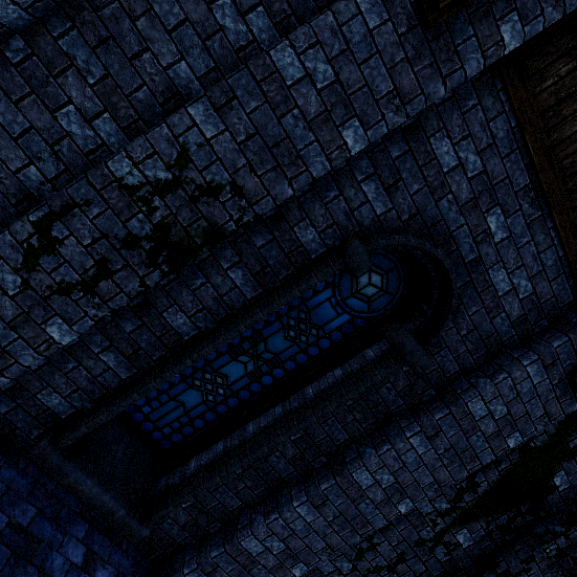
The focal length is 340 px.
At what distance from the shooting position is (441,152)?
3.04 metres

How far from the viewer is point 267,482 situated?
13.3ft

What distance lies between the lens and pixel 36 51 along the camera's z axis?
8.47 feet

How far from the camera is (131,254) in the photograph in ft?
9.28

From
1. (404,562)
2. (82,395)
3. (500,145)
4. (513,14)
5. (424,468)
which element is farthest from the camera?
(404,562)

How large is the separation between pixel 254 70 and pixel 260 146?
1.74 ft

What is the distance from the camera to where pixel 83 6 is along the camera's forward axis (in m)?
2.51

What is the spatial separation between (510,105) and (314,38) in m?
1.94

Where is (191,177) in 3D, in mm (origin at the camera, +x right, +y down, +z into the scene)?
(-768, -889, 2677)

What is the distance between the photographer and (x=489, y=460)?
3.90 metres

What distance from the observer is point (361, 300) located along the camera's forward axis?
3.93 metres

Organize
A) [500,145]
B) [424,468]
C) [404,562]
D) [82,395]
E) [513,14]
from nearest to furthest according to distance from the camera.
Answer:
1. [513,14]
2. [500,145]
3. [82,395]
4. [424,468]
5. [404,562]

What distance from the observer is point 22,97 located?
2671mm

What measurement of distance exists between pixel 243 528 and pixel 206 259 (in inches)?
124

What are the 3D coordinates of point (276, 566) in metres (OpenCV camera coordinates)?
(-0.12, 3.26, 4.09)

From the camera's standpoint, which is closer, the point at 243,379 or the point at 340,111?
the point at 340,111

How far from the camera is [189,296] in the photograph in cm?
328

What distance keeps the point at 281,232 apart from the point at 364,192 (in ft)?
2.89

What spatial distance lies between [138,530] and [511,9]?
5900mm

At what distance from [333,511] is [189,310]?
9.29 feet

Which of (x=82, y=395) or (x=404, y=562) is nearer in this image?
(x=82, y=395)

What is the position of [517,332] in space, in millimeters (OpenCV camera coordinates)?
(2630, 497, 3727)
